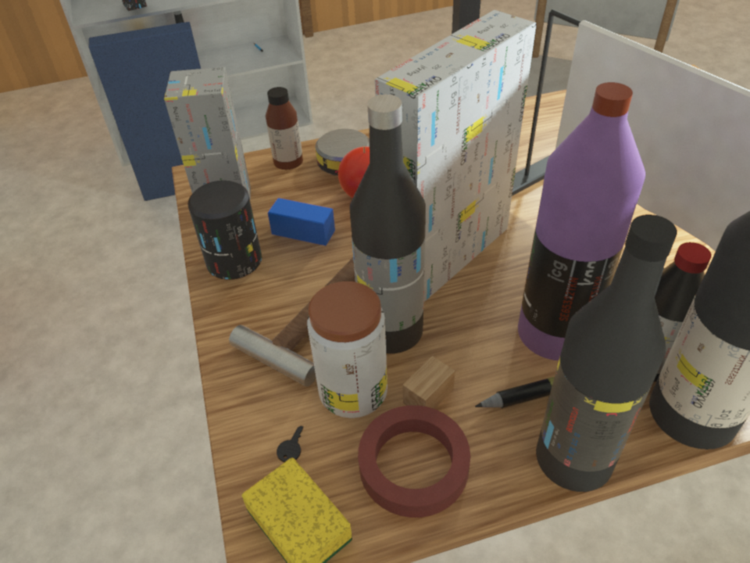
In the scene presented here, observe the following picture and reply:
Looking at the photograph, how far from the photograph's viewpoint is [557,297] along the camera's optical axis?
2.223 ft

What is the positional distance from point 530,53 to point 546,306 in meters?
0.277

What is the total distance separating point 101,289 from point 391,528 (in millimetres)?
1826

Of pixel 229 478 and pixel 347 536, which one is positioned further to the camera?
pixel 229 478

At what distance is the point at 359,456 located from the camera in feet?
2.107

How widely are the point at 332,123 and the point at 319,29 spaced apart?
90.6 cm

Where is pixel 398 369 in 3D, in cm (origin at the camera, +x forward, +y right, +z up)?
(74.4, 2.6, -9.9)

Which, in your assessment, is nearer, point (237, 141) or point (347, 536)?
point (347, 536)

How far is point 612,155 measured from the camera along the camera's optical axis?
568 mm

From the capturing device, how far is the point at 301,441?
2.243 ft

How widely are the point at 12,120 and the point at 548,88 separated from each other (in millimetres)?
2343

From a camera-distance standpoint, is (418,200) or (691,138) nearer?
(418,200)

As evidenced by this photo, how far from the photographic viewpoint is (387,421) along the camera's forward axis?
2.193 ft

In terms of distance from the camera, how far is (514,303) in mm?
808

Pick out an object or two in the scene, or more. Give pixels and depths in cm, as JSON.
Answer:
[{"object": "box", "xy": [463, 134], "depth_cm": 69.5}, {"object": "jar", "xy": [348, 348], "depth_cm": 61.3}]

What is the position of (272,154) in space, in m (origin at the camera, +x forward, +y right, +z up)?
(1.017, -0.159, 0.196)

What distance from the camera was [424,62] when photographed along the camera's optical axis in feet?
2.121

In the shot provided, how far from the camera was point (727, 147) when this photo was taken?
2.231ft
